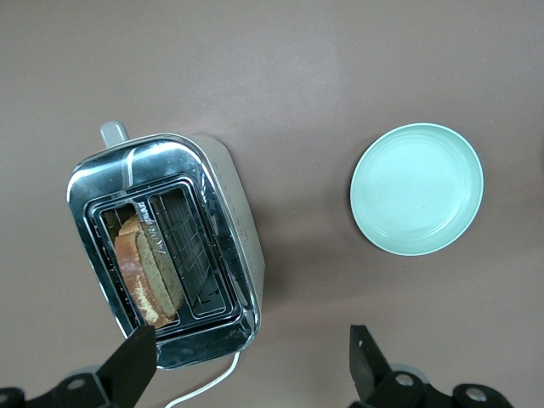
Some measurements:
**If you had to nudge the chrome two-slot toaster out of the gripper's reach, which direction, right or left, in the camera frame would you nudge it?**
Left.

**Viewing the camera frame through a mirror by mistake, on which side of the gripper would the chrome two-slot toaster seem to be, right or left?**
Right.

